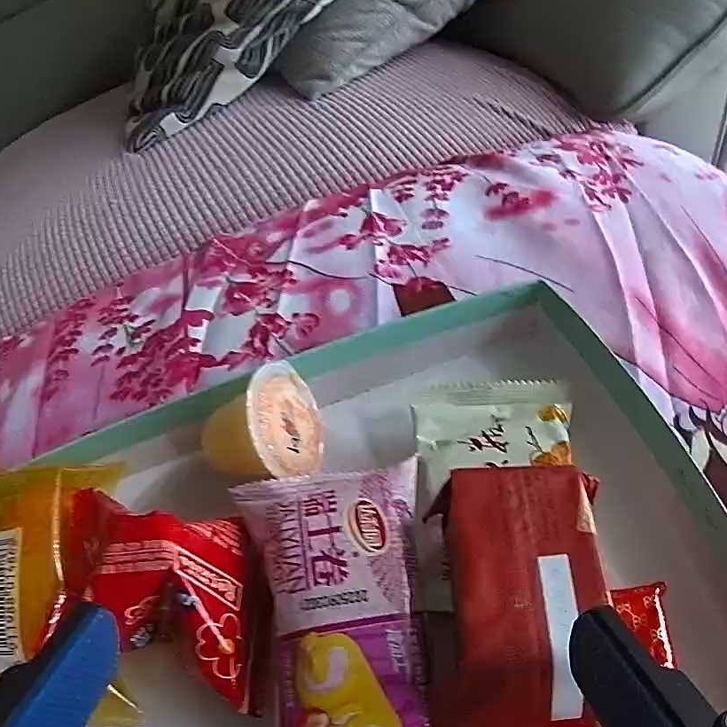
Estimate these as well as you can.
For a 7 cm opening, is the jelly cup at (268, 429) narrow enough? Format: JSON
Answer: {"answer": true}
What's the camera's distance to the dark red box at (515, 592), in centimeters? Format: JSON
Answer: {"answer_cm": 13.1}
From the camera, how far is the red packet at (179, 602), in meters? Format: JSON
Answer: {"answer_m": 0.150}
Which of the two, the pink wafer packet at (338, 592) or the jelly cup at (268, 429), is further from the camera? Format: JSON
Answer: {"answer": "jelly cup"}
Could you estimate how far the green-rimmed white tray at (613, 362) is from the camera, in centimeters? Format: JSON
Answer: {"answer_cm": 19.2}
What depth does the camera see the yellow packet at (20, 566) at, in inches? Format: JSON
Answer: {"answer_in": 6.3}
